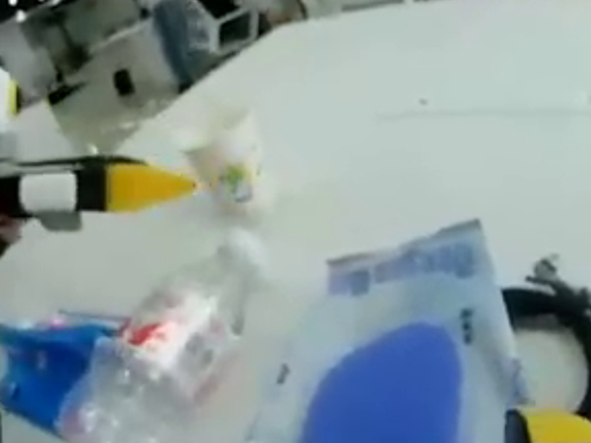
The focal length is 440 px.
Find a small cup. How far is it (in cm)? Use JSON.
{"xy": [224, 152], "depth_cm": 35.8}
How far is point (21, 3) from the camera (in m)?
4.145
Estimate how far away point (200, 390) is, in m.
0.246
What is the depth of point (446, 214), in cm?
29.3
